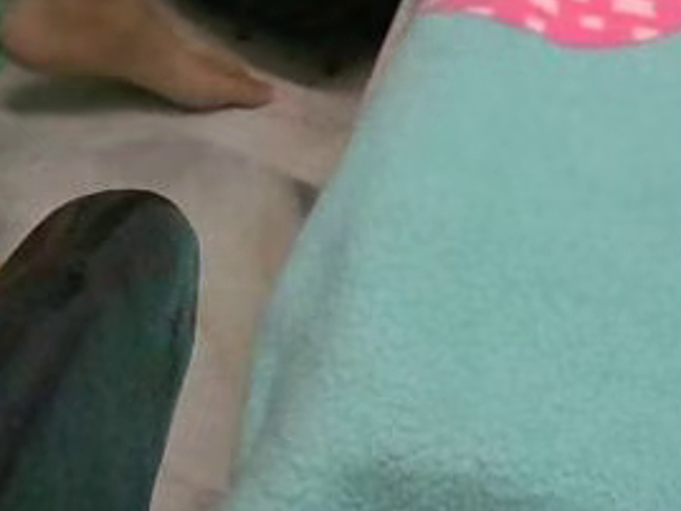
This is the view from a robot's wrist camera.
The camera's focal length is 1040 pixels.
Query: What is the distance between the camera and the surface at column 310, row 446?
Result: 24.6 centimetres
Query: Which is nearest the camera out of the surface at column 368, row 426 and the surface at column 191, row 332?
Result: the surface at column 191, row 332
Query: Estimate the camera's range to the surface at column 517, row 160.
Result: 32.2 centimetres
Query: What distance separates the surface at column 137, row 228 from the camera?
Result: 9.1 centimetres
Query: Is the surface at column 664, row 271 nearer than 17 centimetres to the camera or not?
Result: nope
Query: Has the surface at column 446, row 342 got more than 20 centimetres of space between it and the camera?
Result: yep
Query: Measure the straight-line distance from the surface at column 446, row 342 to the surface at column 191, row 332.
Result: 16.3 centimetres
